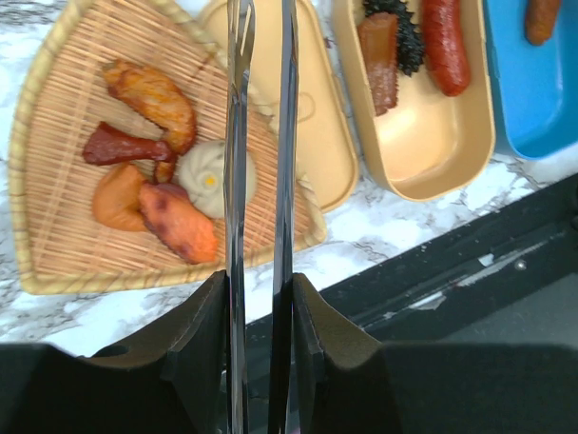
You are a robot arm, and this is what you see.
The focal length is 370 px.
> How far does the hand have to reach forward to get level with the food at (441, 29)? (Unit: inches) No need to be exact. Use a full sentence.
Along the tool axis, the food at (441, 29) sits beyond the tool tip by 9 inches.
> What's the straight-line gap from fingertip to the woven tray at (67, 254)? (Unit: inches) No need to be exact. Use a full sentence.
The distance from the fingertips to the woven tray is 8 inches.
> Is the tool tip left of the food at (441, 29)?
Yes.
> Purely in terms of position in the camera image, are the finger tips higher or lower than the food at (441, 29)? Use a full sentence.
The finger tips are lower in the camera image.
